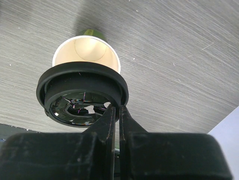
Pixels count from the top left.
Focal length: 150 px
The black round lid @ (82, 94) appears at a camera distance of 13 centimeters.
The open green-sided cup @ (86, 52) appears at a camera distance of 29 centimeters.
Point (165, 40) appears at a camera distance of 30 centimeters.
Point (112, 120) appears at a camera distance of 10 centimeters.
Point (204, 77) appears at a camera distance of 37 centimeters.
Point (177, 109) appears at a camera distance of 42 centimeters.
